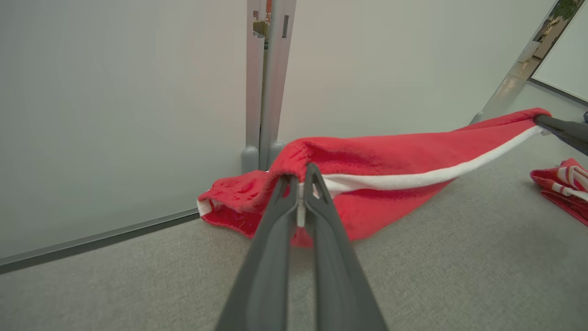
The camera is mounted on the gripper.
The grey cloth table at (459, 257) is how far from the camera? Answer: It's about 22.8 cm away.
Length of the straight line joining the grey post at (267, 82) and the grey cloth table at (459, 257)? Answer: It comes to 37.8 cm.
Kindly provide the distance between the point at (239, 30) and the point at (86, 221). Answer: Close to 46.9 cm.
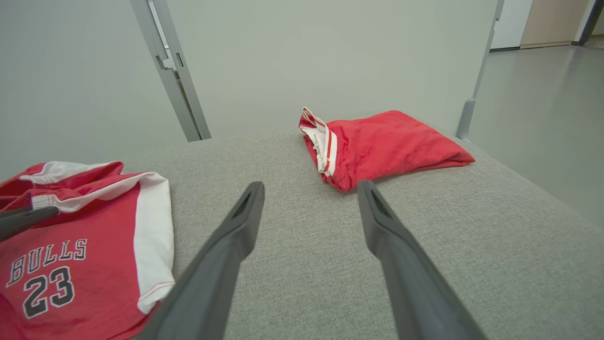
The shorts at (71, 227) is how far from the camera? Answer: It's about 22.5 cm away.
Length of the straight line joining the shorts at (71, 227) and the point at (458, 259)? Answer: It comes to 37.2 cm.
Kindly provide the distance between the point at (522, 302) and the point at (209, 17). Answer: Close to 76.9 cm.
